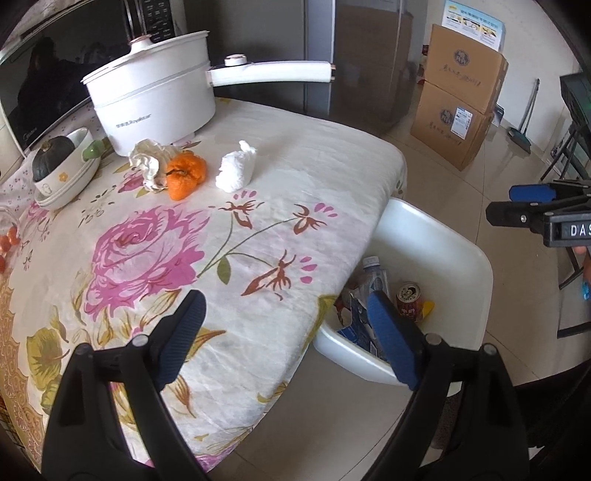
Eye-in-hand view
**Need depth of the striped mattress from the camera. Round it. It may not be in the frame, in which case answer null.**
null

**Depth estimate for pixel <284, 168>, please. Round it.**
11 in

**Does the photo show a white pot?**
Yep

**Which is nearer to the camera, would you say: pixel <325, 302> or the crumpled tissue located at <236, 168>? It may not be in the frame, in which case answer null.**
Pixel <325, 302>

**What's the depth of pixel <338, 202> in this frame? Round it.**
9 in

